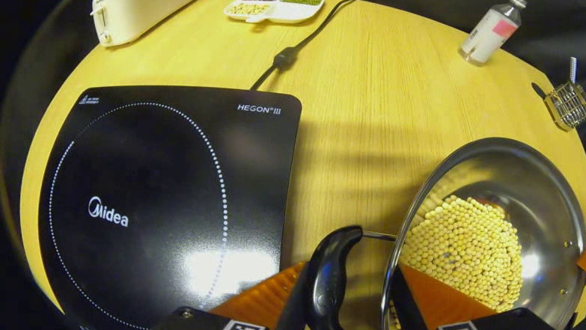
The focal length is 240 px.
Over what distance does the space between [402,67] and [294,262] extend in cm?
30.8

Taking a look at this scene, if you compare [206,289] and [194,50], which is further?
[194,50]

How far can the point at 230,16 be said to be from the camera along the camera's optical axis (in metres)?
0.31

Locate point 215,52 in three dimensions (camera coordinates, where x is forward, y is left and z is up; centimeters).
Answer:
(28.3, 11.4, 16.9)

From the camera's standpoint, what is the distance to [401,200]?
19.8cm

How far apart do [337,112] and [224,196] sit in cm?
15.5

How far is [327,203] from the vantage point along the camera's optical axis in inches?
7.69

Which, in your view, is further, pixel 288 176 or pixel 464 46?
pixel 464 46

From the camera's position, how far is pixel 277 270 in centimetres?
12.5

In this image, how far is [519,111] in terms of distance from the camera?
0.28 metres

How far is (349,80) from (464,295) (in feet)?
0.88

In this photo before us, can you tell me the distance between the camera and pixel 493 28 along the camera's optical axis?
0.23 meters

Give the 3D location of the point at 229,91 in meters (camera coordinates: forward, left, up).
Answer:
(0.174, 0.052, 0.063)

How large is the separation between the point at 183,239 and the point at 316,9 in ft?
1.34

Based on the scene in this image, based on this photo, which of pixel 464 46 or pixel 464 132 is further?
pixel 464 46

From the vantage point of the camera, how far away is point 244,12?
31.3 centimetres

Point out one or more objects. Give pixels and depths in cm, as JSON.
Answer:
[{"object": "curved black handle", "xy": [328, 283], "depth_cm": 10.9}, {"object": "glossy black induction cooktop", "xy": [166, 194], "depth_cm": 14.1}, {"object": "wood-grain table", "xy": [368, 89], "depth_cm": 26.0}]

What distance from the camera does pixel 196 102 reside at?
0.17 metres
